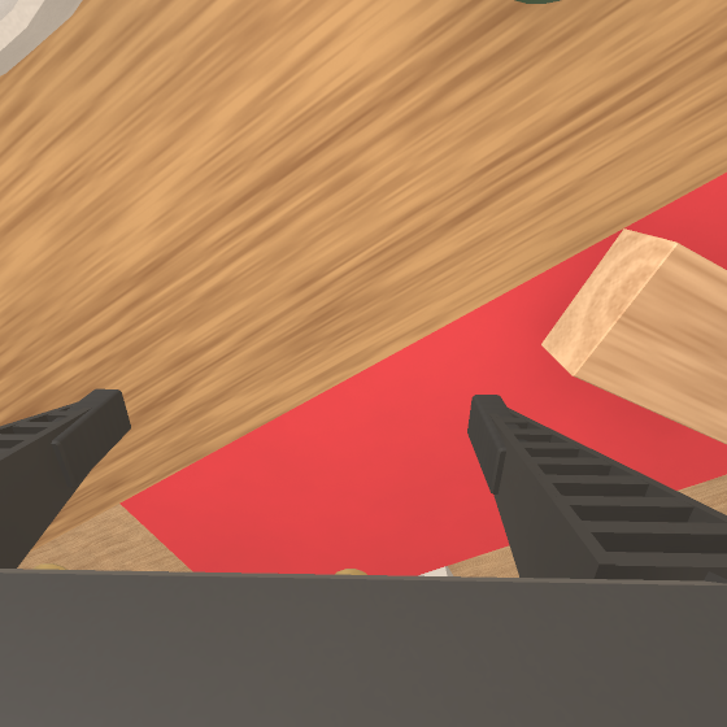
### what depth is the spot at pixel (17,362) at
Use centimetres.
17.6

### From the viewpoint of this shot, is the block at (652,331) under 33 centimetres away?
yes

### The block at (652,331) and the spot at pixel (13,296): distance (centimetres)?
24.6

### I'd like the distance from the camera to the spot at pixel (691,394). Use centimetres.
15.3

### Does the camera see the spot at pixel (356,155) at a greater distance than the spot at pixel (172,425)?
no

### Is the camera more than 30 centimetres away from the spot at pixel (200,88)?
no

